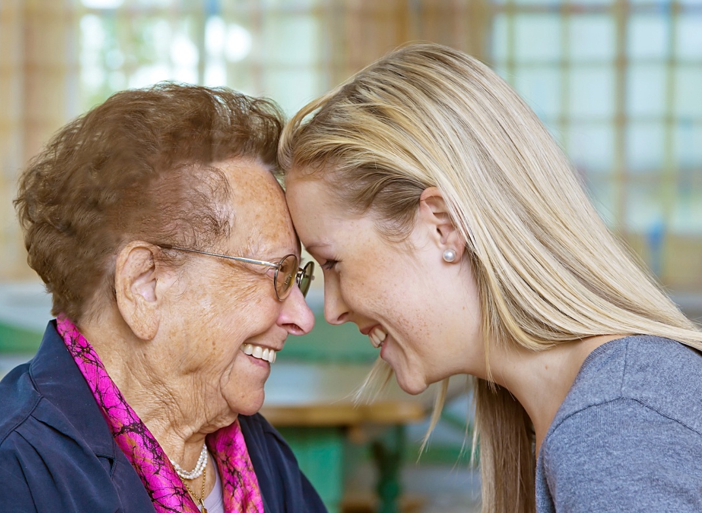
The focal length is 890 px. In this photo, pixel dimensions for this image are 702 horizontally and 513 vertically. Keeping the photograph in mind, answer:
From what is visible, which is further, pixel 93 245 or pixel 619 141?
pixel 619 141

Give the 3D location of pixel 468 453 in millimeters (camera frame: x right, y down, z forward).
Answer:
(619, 1045, 4694)

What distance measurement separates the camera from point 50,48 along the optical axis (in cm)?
513

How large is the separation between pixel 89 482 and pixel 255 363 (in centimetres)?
34

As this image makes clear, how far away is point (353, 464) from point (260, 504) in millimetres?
3602

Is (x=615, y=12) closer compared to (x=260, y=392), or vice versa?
(x=260, y=392)

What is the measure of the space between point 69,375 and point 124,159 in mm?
299

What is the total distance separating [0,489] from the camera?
0.97 metres

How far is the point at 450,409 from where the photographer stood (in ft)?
15.9

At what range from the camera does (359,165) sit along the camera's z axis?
122cm

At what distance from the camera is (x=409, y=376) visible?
1.33 meters

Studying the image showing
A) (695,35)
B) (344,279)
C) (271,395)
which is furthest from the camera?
(695,35)

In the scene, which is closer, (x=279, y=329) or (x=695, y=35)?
(x=279, y=329)

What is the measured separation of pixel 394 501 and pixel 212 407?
8.23 ft

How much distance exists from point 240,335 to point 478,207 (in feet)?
1.27

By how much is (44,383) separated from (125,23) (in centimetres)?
438

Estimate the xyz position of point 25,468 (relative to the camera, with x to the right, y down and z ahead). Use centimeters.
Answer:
(-37, 24, 100)

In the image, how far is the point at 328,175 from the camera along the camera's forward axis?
127 centimetres

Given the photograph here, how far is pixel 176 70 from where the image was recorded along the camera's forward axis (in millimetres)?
5150

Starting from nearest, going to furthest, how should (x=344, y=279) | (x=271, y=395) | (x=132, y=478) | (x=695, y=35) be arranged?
(x=132, y=478), (x=344, y=279), (x=271, y=395), (x=695, y=35)

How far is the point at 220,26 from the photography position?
513 cm

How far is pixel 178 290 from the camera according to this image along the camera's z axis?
124 centimetres

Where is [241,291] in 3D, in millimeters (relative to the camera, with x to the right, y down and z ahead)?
(-158, 50, 1269)
